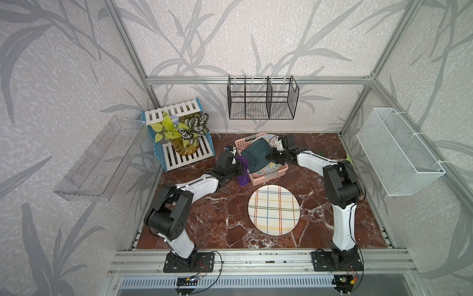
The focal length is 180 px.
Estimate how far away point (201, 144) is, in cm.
114.8
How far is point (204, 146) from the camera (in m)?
1.13
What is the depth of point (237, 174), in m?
0.85
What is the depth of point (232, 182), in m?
1.00
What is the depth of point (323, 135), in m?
1.23
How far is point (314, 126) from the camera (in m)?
1.24
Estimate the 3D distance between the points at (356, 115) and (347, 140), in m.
0.19
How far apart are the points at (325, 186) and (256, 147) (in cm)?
56.3
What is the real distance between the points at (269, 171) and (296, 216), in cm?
25.8
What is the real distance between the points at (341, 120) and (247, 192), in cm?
78.4
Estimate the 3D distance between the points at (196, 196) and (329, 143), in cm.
94.4
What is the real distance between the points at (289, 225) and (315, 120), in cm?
70.3
